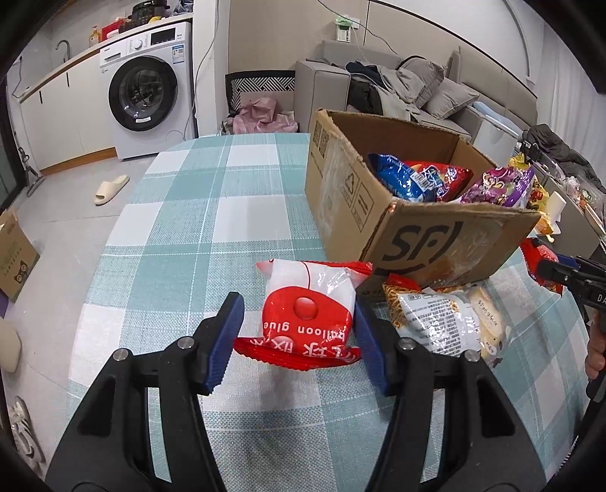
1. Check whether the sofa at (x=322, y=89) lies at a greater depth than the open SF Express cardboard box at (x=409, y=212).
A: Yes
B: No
A
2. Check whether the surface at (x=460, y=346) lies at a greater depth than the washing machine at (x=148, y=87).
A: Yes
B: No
B
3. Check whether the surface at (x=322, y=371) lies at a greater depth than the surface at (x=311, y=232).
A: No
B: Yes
A
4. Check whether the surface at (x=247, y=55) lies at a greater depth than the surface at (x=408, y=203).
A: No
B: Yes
B
